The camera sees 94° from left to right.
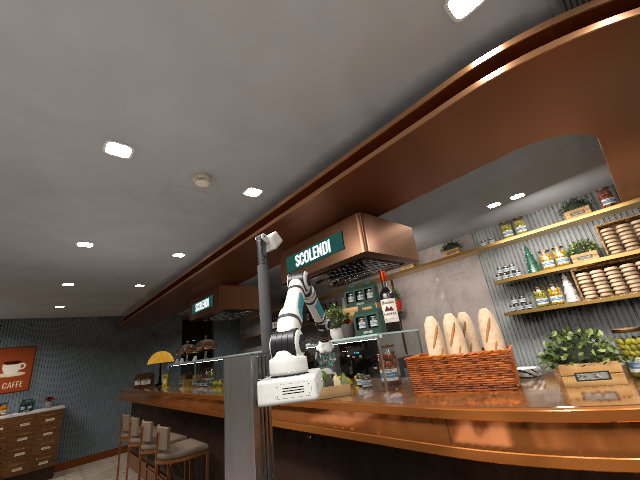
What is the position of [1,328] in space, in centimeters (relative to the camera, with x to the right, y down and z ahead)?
(-554.8, 154.1, 518.4)

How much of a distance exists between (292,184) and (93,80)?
48.68 inches

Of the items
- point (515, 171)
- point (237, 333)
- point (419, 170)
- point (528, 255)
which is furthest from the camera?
point (237, 333)

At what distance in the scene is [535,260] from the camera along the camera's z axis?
3.199 m

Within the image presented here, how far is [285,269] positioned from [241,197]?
732mm

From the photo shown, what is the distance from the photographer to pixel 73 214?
2209 mm

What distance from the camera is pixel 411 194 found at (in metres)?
2.038

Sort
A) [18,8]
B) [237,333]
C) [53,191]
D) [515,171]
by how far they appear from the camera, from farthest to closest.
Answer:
[237,333] → [515,171] → [53,191] → [18,8]

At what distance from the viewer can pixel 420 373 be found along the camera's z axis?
57.70 inches

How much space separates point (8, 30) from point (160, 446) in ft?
9.707

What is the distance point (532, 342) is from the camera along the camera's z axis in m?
3.249

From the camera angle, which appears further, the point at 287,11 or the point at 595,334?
the point at 595,334

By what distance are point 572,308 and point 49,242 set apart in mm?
5011

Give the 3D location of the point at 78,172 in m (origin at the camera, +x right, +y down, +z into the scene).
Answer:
(-1.433, -0.400, 1.766)

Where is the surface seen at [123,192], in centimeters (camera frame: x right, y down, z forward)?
(-133.4, -32.2, 202.0)

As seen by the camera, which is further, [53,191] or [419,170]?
[53,191]

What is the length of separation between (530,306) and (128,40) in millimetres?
3856

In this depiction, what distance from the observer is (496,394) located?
48.31 inches

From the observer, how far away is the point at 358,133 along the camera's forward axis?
68.80 inches

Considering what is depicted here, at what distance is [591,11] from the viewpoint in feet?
3.461

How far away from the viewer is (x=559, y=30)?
1110 mm

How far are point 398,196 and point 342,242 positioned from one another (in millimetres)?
498

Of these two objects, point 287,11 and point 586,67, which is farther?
point 586,67
